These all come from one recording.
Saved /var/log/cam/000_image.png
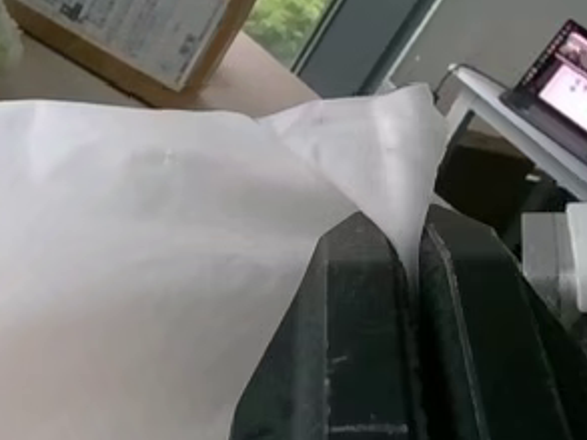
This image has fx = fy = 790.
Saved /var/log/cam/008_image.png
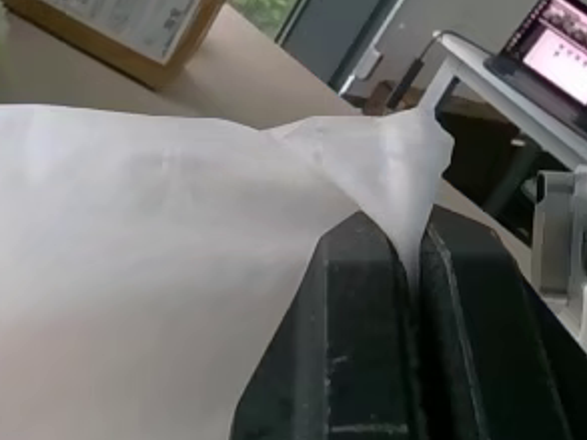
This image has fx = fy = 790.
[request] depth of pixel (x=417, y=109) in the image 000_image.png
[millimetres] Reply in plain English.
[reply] Estimated at 101 millimeters.
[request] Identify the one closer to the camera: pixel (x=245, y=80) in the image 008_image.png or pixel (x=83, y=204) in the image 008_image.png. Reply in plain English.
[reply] Pixel (x=83, y=204) in the image 008_image.png is nearer the lens.
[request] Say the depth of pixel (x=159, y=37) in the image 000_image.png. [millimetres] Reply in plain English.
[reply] That's 495 millimeters.
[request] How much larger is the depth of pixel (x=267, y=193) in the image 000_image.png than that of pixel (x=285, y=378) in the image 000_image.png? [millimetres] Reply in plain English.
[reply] Pixel (x=267, y=193) in the image 000_image.png is 37 millimeters farther back.
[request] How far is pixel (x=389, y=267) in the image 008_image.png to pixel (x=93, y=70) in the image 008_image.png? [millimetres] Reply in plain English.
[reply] Somewhere around 457 millimeters.
